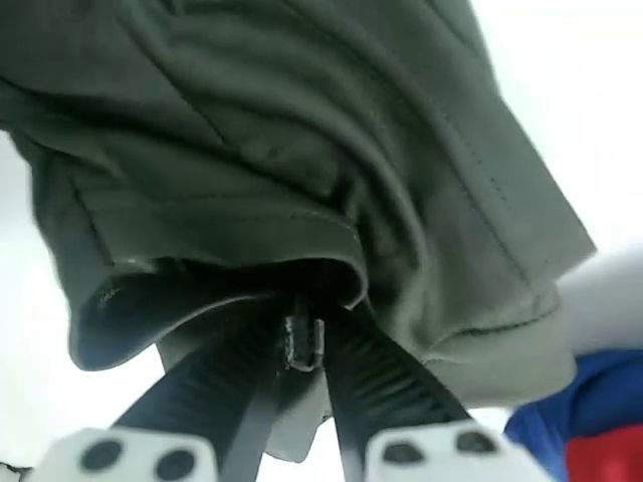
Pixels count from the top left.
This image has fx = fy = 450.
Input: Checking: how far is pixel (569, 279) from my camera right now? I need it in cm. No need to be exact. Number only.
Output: 14
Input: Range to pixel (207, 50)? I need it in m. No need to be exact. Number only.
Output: 0.11
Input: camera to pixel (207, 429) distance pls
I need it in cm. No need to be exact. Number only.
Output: 8
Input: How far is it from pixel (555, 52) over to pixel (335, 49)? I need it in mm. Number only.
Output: 54
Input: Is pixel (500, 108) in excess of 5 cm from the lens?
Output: Yep.
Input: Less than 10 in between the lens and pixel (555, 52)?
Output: Yep.
